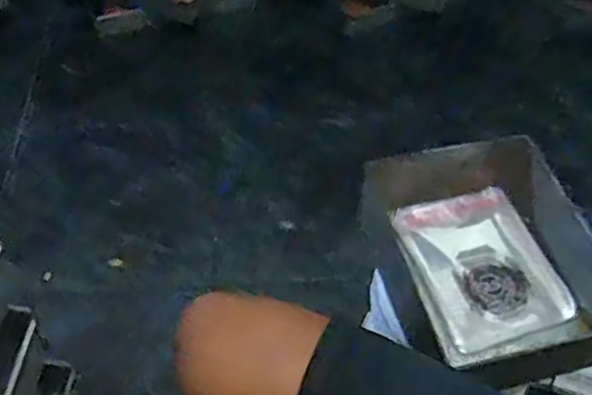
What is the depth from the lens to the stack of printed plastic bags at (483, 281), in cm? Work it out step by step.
Edges: (455, 196), (514, 340)
Actual size parallel to the image plane ≈ 18.0 cm
Size in the image = √((514 − 455)² + (340 − 196)²) = 156 px
Focal length ≈ 660 px
Distance from the camera = focal length × actual size ÷ size in the image = 660 × 18.0 ÷ 156 = 76.2 cm
